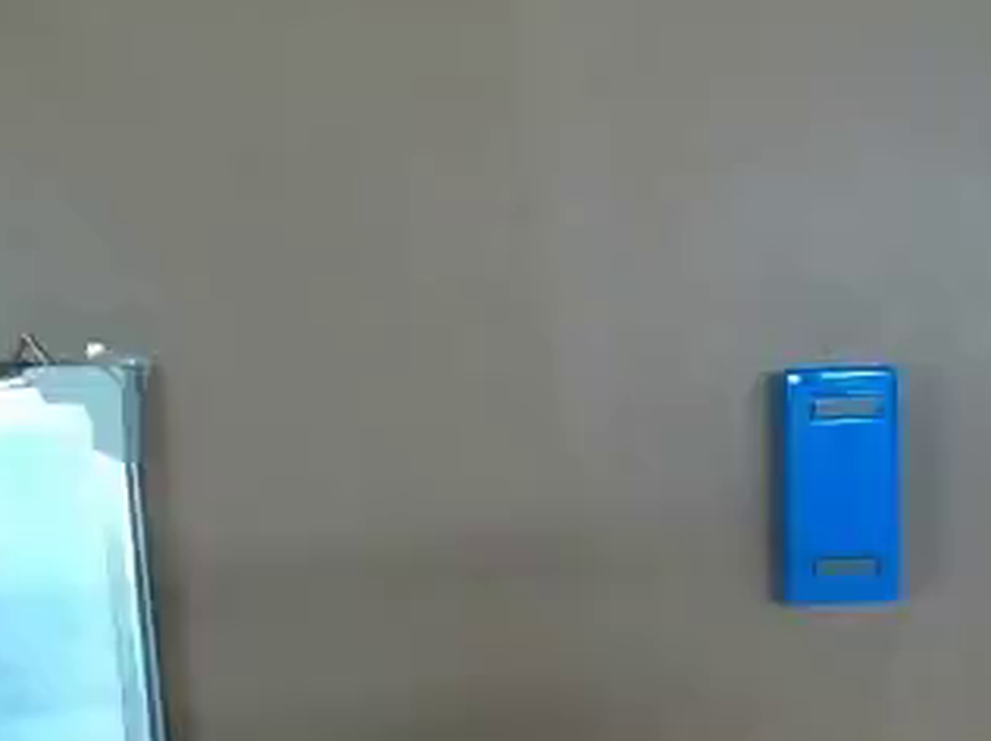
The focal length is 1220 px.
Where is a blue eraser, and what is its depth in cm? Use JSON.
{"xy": [830, 408], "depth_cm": 54.6}
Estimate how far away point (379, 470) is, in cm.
58.7
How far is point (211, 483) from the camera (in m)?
0.59
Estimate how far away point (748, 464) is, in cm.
58.1
